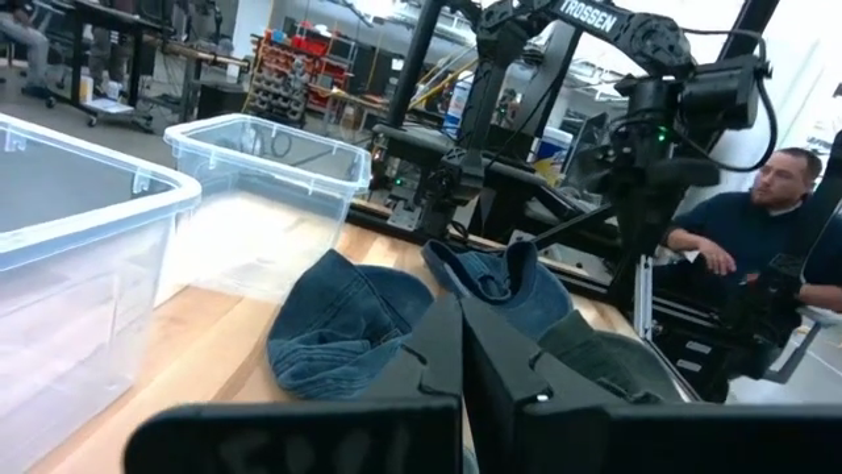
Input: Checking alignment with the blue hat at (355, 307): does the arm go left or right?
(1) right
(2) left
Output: (2) left
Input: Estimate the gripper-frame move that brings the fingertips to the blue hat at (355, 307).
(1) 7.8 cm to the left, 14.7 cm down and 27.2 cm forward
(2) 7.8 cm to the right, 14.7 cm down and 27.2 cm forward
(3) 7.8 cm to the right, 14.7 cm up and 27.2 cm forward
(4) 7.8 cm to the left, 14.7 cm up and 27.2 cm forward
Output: (1) 7.8 cm to the left, 14.7 cm down and 27.2 cm forward
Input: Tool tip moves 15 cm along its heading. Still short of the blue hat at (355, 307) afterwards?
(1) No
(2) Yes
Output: (2) Yes
